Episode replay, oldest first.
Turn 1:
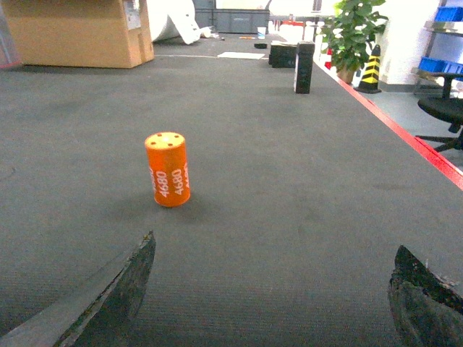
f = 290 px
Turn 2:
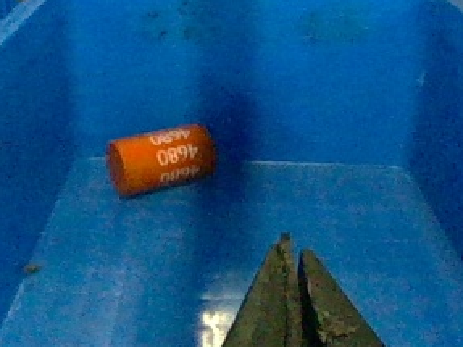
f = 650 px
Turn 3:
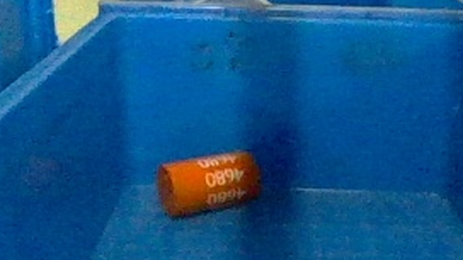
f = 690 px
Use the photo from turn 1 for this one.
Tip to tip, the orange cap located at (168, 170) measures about 9.2 cm.
